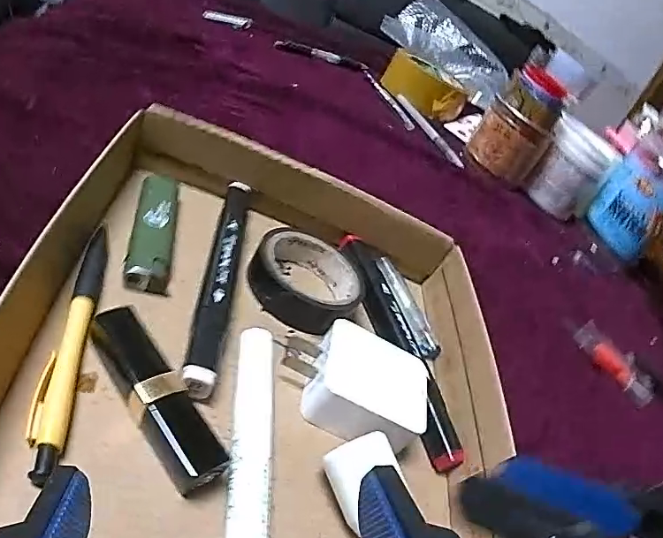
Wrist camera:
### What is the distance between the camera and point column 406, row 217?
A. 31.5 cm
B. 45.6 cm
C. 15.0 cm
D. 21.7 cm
A.

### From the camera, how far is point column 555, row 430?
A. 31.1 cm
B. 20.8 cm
A.

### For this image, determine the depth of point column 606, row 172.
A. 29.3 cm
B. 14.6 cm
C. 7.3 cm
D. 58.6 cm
D.

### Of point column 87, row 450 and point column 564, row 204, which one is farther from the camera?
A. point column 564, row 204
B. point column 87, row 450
A.

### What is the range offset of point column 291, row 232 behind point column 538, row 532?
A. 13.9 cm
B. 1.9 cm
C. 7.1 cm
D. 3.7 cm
A.

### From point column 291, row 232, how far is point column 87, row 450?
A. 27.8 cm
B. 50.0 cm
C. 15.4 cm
C.

